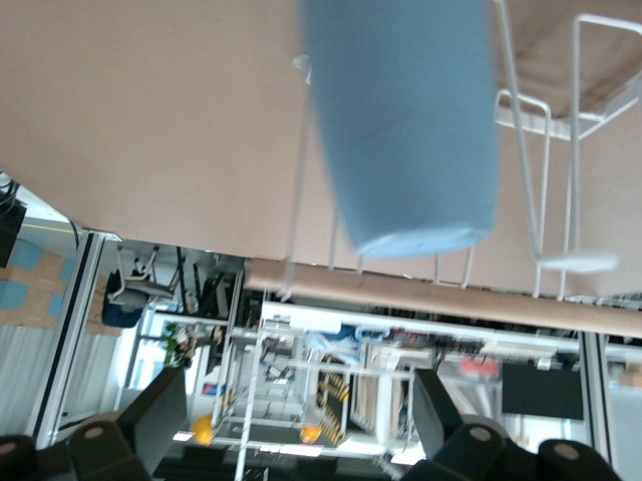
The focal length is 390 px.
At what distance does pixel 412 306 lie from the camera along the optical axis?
0.181 meters

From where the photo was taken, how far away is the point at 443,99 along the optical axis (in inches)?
4.82

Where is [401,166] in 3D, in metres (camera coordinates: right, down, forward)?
(0.024, -0.024, 0.122)

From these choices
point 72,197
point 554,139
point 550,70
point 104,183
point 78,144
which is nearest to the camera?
point 550,70

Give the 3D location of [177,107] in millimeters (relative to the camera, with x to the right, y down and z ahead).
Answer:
(-134, -125, 353)

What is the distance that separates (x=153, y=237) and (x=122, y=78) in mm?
528

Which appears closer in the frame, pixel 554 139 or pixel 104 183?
pixel 554 139

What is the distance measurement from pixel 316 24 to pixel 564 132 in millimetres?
257

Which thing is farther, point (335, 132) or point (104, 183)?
point (104, 183)

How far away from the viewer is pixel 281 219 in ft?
2.011

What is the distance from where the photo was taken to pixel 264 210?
58.1cm

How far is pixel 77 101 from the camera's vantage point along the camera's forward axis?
14.13 inches

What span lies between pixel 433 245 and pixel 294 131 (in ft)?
0.879

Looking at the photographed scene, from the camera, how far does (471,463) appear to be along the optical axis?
0.309 feet

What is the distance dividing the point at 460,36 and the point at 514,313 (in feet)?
0.416

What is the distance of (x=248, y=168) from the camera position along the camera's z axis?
1.494ft

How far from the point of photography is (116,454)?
97mm

